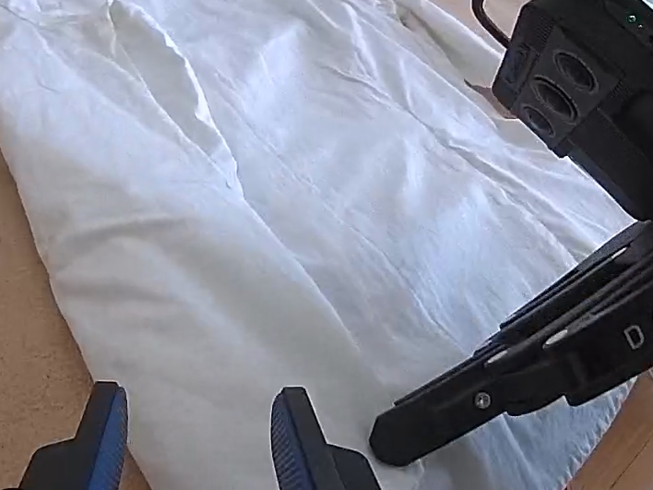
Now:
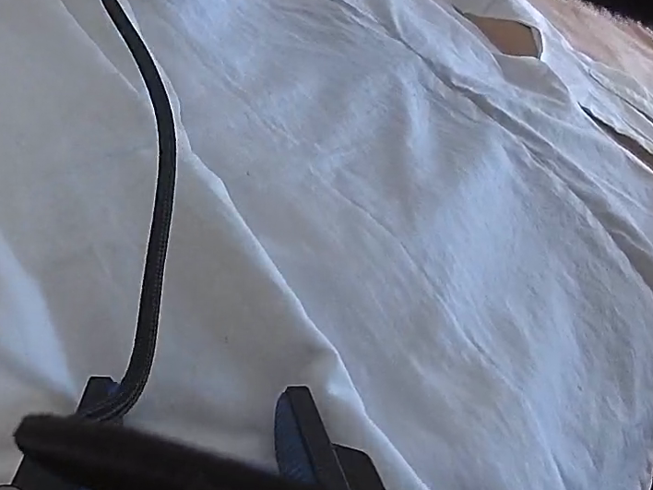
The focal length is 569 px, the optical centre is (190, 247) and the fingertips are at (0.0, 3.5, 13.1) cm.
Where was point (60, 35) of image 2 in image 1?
[149, 112]
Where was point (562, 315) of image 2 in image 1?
[512, 304]
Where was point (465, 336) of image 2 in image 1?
[428, 315]
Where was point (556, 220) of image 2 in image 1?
[521, 242]
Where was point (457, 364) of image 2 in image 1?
[419, 332]
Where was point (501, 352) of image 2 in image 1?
[456, 327]
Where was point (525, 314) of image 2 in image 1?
[480, 303]
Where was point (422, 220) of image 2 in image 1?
[403, 240]
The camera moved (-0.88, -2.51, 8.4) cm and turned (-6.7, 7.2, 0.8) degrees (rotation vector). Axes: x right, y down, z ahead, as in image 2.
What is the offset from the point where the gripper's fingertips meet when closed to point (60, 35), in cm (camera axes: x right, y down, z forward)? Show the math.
Same point in image 1: (149, 112)
Lens distortion: too large to triangulate
Depth: about 19.4 cm
Right of the camera: about -4.7 cm
Down from the camera: about -7.7 cm
From the fingertips = (right, down, depth) - fingertips = (-4.7, -7.7, 19.4) - (0.0, 3.5, 13.1) = (-4.7, -11.2, 6.3) cm
If I closed now, would that point be between the fingertips? no
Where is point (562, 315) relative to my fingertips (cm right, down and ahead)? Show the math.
Same point in image 1: (512, 304)
Lens distortion: too large to triangulate
Depth: about 16.6 cm
Right of the camera: about 12.9 cm
Down from the camera: about 2.4 cm
From the fingertips = (right, down, depth) - fingertips = (12.9, 2.4, 16.6) - (0.0, 3.5, 13.1) = (12.9, -1.1, 3.5) cm
If I closed now, would that point be between the fingertips? no
